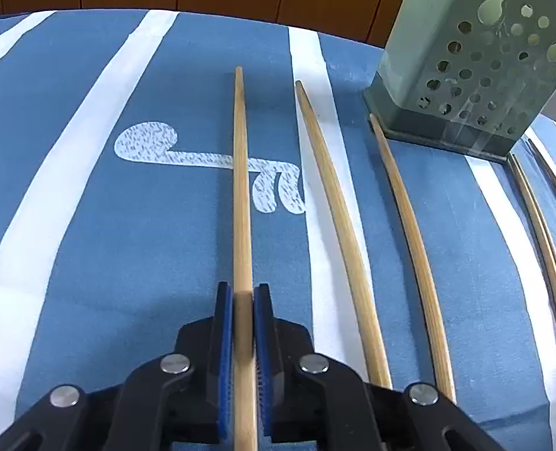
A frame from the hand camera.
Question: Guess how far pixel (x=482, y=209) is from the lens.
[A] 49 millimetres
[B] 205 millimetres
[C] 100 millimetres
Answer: [B] 205 millimetres

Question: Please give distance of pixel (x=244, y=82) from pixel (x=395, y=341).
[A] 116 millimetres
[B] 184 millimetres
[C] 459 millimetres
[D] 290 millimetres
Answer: [B] 184 millimetres

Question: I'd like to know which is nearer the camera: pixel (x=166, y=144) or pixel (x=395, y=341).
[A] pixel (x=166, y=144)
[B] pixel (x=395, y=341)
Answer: [B] pixel (x=395, y=341)

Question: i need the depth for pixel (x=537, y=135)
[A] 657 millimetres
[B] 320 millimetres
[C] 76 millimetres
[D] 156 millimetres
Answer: [B] 320 millimetres

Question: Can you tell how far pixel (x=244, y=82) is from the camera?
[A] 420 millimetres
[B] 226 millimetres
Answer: [B] 226 millimetres

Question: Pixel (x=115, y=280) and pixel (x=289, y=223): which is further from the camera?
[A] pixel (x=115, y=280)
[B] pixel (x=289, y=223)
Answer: [B] pixel (x=289, y=223)

